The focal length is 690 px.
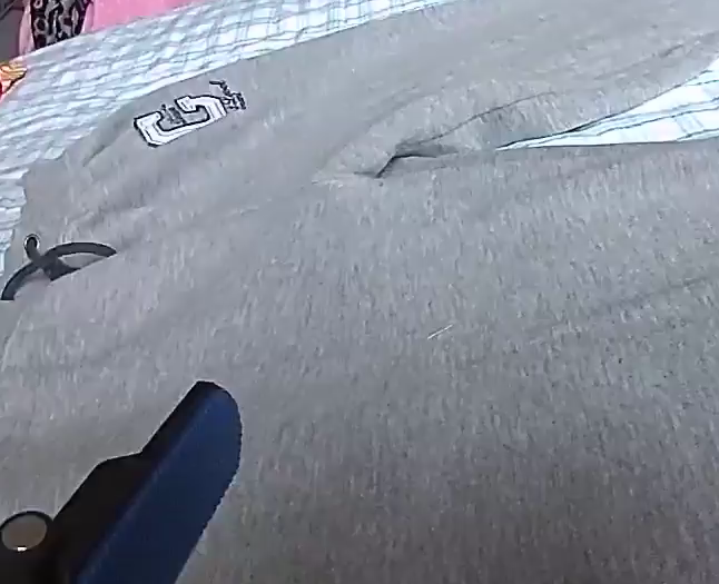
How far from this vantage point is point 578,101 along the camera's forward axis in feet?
1.274

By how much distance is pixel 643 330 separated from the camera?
0.735 feet

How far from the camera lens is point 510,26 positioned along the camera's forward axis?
1.747 ft

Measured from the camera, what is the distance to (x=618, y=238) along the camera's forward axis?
28.1cm

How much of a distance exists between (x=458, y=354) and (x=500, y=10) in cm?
42.7

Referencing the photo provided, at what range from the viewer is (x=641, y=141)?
35.2 centimetres

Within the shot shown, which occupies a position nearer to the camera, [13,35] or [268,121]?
[268,121]

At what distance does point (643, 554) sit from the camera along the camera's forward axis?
0.536 ft

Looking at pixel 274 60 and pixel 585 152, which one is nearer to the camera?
pixel 585 152

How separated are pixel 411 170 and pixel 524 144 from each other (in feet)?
0.226

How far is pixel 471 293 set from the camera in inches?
11.05

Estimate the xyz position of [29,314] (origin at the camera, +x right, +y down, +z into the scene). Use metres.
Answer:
(-0.178, 0.017, 0.337)

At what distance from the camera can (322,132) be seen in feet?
1.471

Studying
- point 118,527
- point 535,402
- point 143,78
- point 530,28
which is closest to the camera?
point 118,527

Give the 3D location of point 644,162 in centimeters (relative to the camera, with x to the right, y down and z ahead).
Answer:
(14.0, -6.2, 31.2)

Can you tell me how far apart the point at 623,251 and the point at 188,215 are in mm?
253

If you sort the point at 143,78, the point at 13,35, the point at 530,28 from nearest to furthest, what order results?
the point at 530,28 < the point at 143,78 < the point at 13,35

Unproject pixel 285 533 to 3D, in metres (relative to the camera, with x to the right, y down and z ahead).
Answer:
(-0.025, 0.075, 0.204)

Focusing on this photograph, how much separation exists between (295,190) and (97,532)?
31.8 centimetres

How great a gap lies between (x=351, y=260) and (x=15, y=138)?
49.0 cm

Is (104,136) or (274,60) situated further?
(274,60)

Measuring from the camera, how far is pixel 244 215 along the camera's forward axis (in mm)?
374

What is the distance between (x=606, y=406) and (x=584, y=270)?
3.21 inches
